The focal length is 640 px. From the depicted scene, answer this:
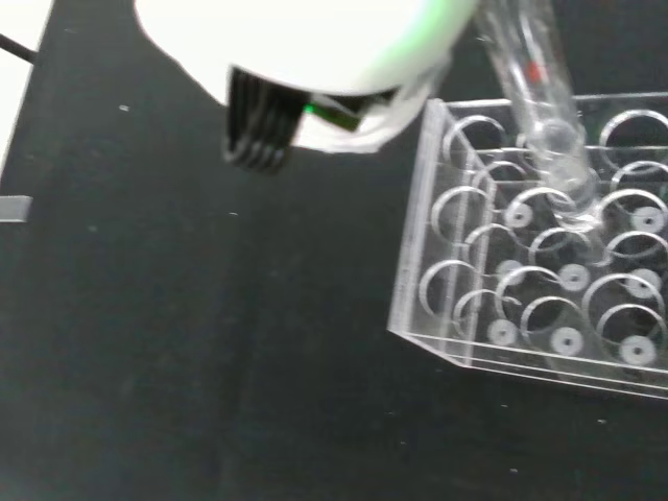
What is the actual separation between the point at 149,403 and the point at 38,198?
167 millimetres

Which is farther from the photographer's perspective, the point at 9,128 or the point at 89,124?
the point at 9,128

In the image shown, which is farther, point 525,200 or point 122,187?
point 122,187

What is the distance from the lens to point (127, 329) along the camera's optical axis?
33.6 cm

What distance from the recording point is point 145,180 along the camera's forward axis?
36.3 centimetres

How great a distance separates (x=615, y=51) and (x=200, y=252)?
21.1 centimetres

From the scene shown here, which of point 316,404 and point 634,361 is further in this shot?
point 316,404

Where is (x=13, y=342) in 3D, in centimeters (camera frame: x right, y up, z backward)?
(-18.7, -5.3, -37.2)

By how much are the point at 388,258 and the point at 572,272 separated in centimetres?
7.7

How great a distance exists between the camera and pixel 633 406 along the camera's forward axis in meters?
0.221

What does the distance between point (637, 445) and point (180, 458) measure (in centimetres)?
19.4

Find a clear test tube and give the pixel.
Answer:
[538, 99]

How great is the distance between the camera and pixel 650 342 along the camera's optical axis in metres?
0.222

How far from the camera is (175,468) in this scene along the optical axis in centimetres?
29.7

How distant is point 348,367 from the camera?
0.896 ft

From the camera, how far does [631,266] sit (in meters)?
0.230

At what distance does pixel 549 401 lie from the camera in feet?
0.766

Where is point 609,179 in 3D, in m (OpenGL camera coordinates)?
(0.100, 0.027, -0.237)
